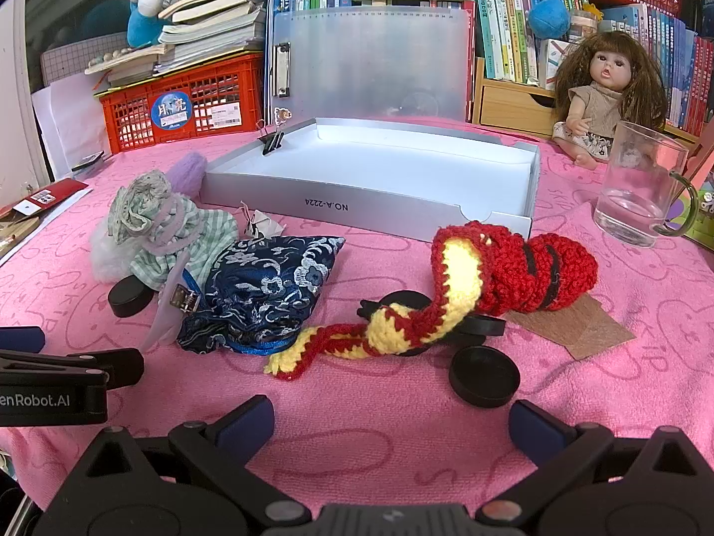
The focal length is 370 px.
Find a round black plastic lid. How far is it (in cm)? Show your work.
Position in the image: (483, 376)
Edge pixels: (451, 362), (515, 391)
Apparent span = √((515 - 451)² + (391 - 362)²) = 70 px
True span ≈ 3.3 cm
Distance from the camera = focal length × true span / apparent span = 370 × 3.3 / 70 = 17.4 cm
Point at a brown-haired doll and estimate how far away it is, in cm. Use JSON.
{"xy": [608, 81], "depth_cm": 40.5}
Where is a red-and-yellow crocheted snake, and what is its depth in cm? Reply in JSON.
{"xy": [486, 267], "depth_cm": 15.3}
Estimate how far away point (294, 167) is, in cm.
36.8
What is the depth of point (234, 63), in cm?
48.2
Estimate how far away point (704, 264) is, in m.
0.274
